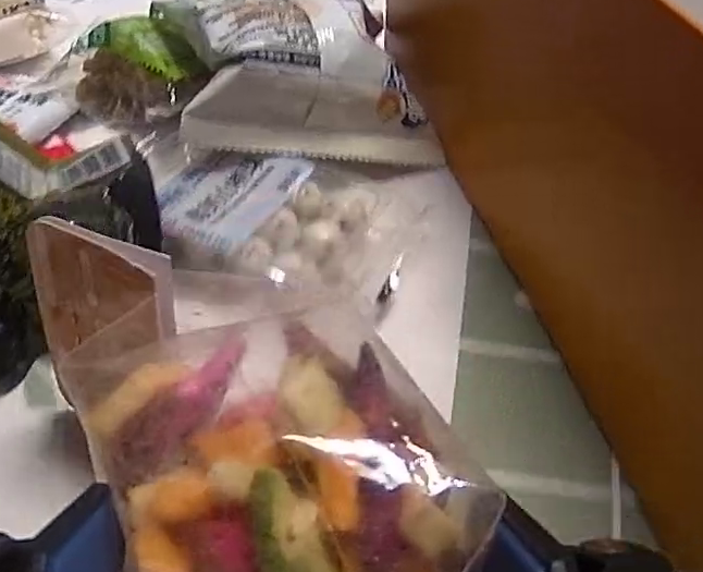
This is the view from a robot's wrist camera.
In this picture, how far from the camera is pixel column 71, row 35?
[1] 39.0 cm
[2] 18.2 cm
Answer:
1
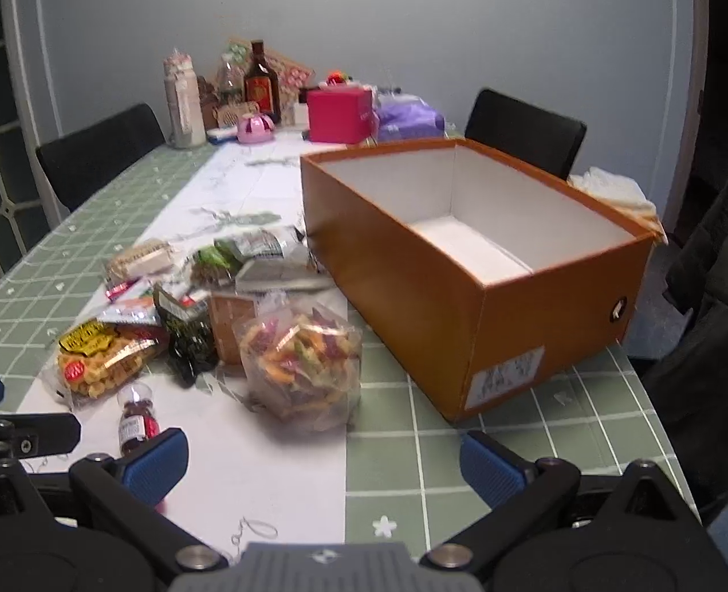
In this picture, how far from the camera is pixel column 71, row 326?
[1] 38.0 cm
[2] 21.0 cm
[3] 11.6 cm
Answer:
1
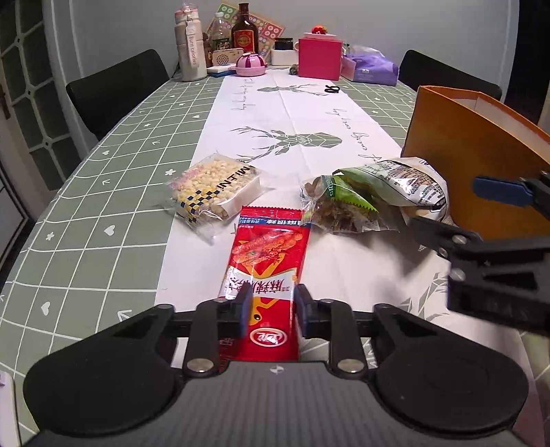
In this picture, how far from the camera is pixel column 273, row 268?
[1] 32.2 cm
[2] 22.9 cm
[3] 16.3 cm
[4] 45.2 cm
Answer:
3
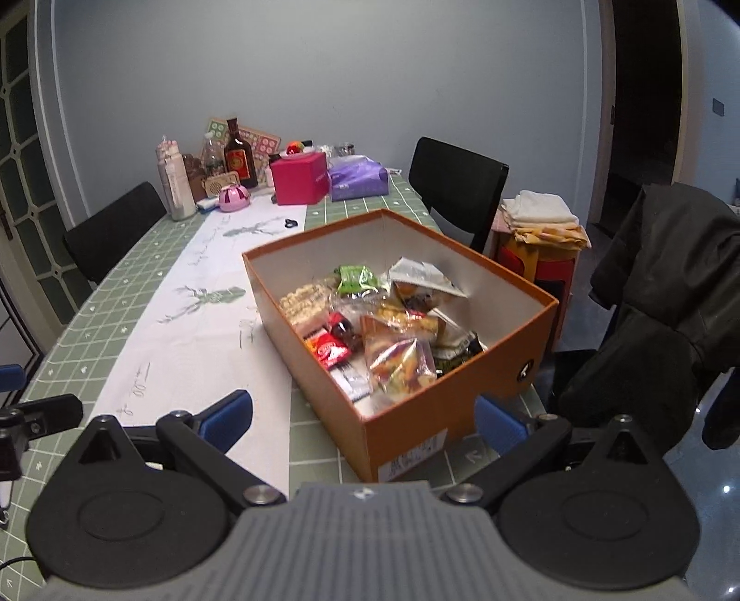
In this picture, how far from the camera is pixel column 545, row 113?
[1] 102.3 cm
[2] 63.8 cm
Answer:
1
